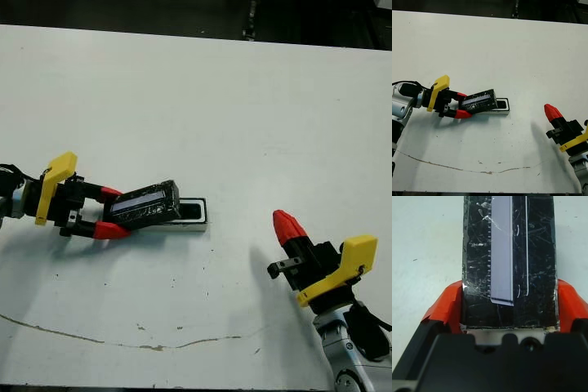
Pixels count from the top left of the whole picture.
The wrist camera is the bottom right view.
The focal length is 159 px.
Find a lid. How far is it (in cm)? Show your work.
Location: (508, 245)
Edge pixels: (463, 247), (555, 247)
Span in pixels = 555 - 463 = 92 px
Actual span: about 6.1 cm
Distance from the camera = focal length * actual span / span in pixels = 159 * 6.1 / 92 = 10.5 cm
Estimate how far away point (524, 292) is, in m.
0.102
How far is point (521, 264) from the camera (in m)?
0.104
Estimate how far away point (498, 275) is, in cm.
10.3
